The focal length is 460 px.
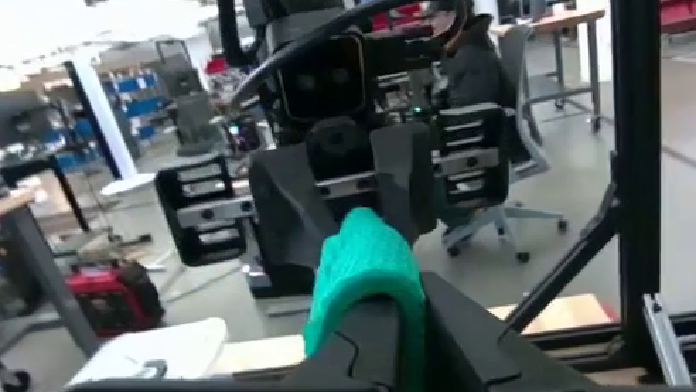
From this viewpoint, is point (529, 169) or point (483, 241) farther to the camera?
point (483, 241)

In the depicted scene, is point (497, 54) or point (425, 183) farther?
point (497, 54)

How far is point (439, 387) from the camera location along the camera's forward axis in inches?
3.22

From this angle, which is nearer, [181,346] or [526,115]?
[181,346]

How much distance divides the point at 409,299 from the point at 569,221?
2.940 metres

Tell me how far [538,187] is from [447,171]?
11.040 ft

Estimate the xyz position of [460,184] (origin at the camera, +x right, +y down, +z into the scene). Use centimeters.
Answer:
(6.0, -0.6, 24.2)

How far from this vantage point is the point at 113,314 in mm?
2698

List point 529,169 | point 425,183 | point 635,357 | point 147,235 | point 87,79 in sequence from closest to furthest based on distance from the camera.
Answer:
point 425,183 < point 635,357 < point 529,169 < point 87,79 < point 147,235

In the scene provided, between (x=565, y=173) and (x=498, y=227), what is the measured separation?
3.891 feet

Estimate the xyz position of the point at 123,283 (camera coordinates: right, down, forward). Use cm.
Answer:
(-126.1, 49.5, 259.7)

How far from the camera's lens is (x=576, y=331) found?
65.1cm

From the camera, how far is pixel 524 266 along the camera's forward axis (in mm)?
2365

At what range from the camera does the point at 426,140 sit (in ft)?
0.712

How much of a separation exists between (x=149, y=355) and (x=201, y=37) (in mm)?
5148

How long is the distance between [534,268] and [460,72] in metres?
1.069

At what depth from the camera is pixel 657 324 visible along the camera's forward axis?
533mm

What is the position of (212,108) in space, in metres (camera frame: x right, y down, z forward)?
(-1.534, -0.996, 5.324)

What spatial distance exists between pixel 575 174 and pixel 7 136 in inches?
169.23

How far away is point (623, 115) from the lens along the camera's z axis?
0.480 metres

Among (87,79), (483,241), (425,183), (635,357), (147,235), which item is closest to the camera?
(425,183)

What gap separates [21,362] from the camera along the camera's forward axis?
268.5 cm

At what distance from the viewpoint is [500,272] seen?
7.757ft
